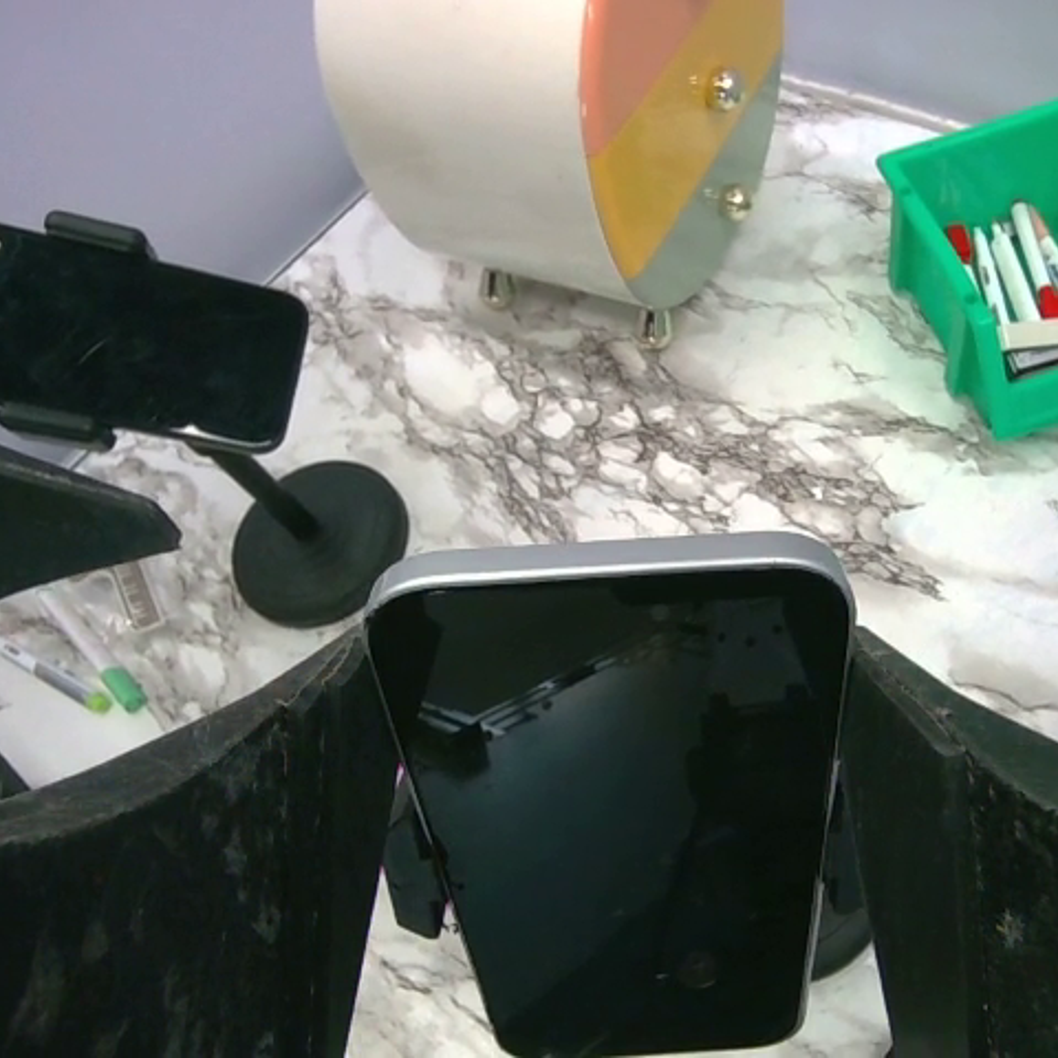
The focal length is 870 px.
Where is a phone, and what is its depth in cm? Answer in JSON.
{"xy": [616, 710], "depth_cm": 12.8}
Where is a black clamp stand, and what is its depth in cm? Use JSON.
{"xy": [322, 530], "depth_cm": 52.4}
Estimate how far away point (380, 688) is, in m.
0.13
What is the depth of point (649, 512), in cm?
51.0
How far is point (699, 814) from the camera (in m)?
0.14
